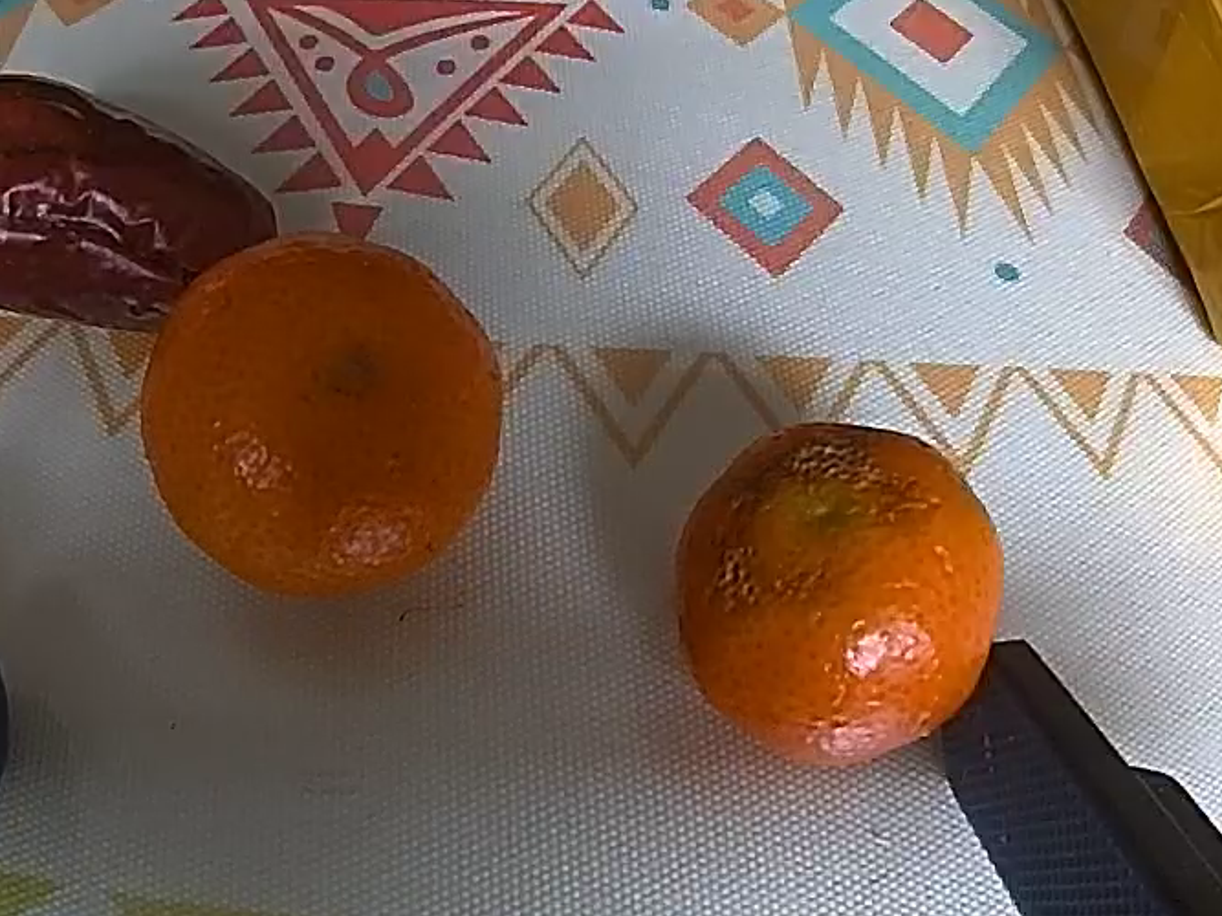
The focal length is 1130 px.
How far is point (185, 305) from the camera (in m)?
0.113
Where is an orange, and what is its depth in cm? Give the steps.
Location: (323, 392)
Edge pixels: (141, 414), (501, 414)
Size in pixels = 501 − 141 = 360 px
Actual size ≈ 3.6 cm
Distance = focal length × actual size ÷ size in pixels = 1130 × 3.6 ÷ 360 = 11.3 cm
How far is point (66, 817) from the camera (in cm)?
10.7
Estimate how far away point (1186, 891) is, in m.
0.063
